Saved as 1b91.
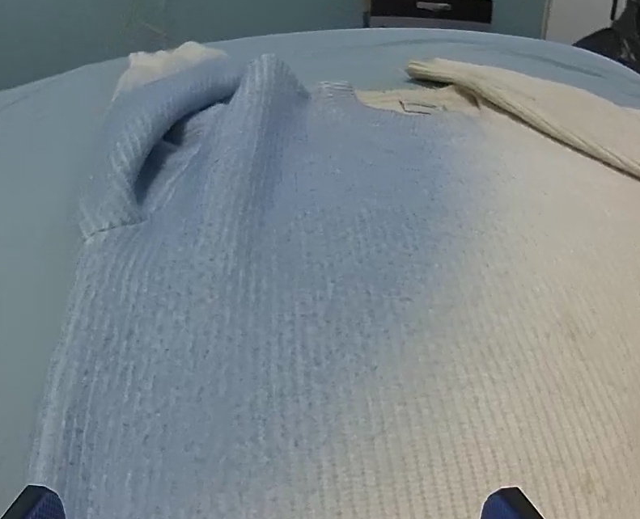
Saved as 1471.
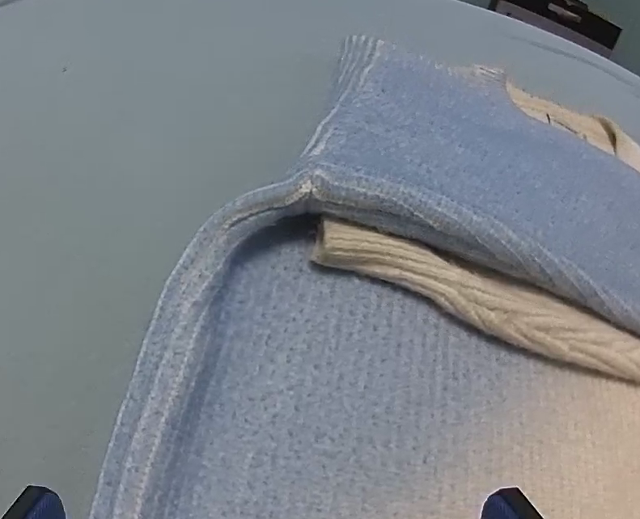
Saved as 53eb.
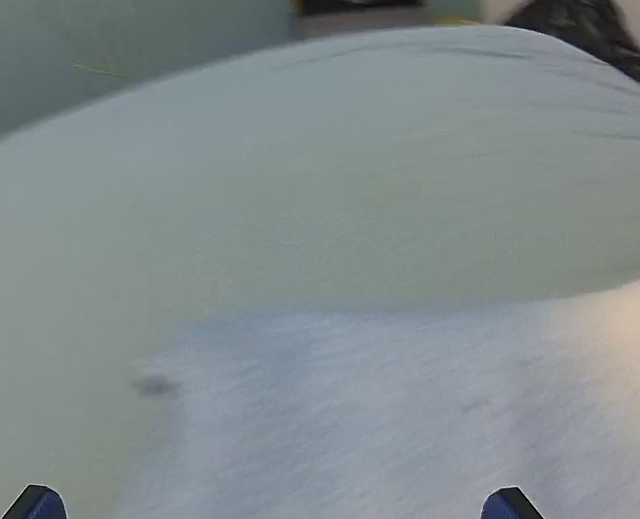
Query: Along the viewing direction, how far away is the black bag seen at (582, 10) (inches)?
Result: 36.6 inches
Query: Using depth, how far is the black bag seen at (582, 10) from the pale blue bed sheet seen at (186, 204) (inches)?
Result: 42.9 inches
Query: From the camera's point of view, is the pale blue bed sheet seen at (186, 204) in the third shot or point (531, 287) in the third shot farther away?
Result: The pale blue bed sheet seen at (186, 204) in the third shot
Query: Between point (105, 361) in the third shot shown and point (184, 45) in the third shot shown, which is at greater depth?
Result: Point (184, 45) in the third shot shown
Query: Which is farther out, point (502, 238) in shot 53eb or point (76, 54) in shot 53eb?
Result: Point (76, 54) in shot 53eb
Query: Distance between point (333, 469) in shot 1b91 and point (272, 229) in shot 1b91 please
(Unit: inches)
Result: 6.9 inches
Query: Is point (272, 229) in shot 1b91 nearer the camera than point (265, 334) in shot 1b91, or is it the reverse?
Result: Point (265, 334) in shot 1b91
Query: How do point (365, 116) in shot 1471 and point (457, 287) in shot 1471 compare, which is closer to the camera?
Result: Point (457, 287) in shot 1471
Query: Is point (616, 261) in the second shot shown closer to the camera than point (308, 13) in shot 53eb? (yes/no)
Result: Yes
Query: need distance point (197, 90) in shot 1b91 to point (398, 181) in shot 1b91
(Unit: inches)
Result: 9.2 inches
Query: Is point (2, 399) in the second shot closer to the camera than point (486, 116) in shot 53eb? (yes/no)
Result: Yes
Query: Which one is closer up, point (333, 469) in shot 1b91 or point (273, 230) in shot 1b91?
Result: Point (333, 469) in shot 1b91
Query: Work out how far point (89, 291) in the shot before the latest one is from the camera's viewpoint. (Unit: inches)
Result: 8.2 inches
